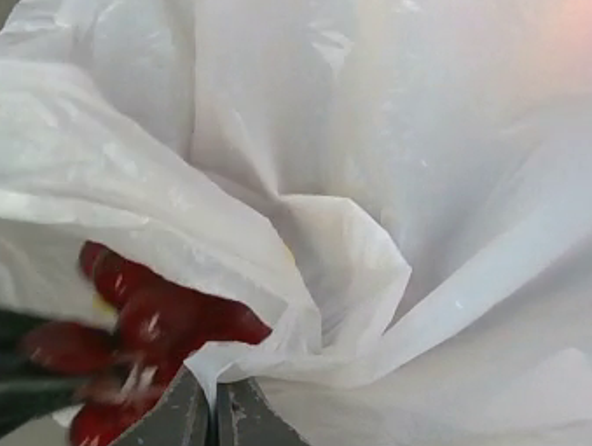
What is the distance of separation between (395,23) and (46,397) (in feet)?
0.716

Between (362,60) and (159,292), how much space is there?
0.169 meters

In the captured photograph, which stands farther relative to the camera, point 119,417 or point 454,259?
point 454,259

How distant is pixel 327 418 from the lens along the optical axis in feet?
0.889

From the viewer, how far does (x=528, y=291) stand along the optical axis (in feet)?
0.966

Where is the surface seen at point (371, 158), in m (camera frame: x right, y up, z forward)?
(0.032, 0.027, 0.303)

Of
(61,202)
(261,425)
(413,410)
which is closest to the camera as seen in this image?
(261,425)

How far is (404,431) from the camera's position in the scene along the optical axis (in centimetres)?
27.6

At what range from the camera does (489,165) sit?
0.307 meters

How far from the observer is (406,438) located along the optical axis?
275 mm

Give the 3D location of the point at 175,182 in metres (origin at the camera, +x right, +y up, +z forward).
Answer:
(-0.030, 0.010, 0.168)

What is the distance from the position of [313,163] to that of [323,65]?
0.143ft

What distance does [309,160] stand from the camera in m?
0.306

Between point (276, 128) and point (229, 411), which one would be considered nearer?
point (229, 411)

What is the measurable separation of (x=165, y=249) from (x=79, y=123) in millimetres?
36

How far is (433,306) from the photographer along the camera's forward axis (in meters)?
0.283

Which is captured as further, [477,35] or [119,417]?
[477,35]

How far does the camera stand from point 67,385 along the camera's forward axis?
17.4cm

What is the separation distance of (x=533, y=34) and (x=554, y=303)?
11.5 centimetres

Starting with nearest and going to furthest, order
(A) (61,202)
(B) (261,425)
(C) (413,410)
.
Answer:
(B) (261,425) < (A) (61,202) < (C) (413,410)

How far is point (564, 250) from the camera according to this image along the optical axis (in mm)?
297

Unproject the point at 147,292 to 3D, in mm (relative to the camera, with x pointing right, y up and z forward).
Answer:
(-40, -19, 181)
